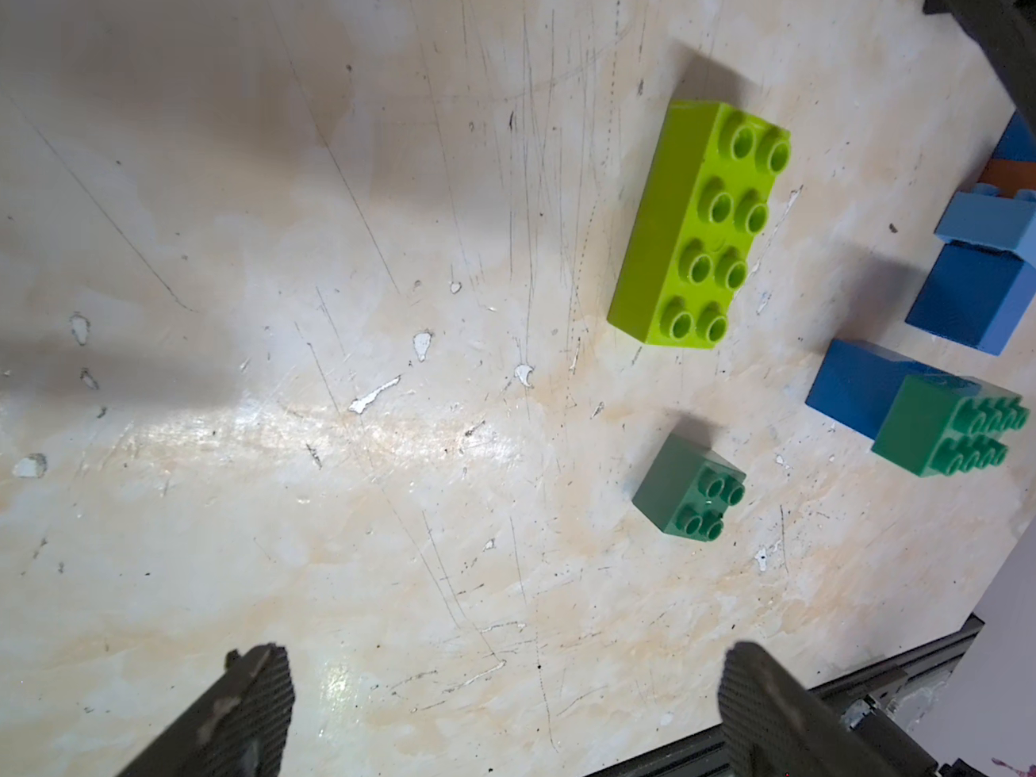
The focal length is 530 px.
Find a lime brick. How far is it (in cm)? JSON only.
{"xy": [723, 155], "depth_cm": 14.2}
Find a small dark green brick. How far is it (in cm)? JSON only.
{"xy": [691, 486], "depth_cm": 20.0}
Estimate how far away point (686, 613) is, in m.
0.277
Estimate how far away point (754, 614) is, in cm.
31.9
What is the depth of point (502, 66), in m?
0.126
